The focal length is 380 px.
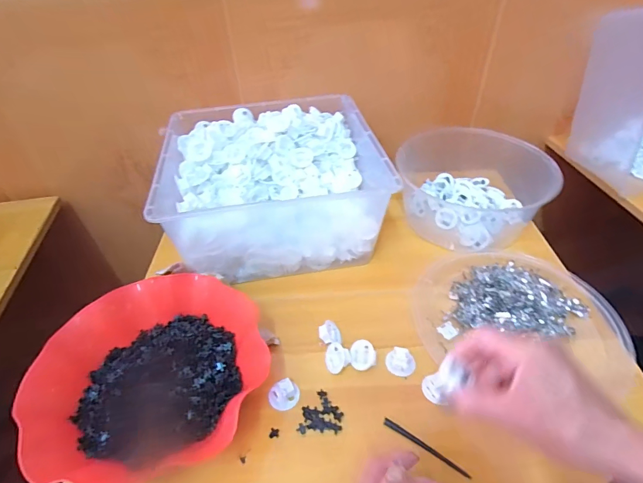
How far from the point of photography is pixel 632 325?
2.692ft

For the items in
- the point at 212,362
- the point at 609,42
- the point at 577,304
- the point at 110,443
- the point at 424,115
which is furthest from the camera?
the point at 424,115

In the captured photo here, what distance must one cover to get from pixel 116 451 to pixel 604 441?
38.1 cm

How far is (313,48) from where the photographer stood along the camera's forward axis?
593mm

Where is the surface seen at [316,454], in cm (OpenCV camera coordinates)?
(-0.5, 20.7, 36.8)

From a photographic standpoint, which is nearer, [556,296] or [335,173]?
[556,296]

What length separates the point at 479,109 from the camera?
719 millimetres

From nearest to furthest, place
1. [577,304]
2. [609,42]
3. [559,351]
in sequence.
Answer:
1. [559,351]
2. [577,304]
3. [609,42]

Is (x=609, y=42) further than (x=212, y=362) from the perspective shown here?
Yes

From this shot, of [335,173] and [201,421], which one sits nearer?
[201,421]

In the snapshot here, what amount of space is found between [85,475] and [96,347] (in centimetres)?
13.5

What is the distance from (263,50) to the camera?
22.72 inches

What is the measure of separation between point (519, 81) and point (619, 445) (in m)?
0.64

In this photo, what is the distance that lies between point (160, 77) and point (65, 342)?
0.41 m

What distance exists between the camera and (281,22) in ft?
1.83

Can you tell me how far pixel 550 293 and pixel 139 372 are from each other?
49.0cm

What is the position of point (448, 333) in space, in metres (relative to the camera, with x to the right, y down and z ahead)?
(0.151, 0.109, 0.450)

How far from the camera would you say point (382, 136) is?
0.73m

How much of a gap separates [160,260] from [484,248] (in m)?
0.47

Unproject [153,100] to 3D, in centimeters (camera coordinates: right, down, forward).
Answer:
(-26.6, -22.3, 59.8)

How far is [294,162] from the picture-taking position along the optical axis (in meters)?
0.56

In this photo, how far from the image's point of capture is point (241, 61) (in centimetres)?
58.5

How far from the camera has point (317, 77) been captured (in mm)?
624
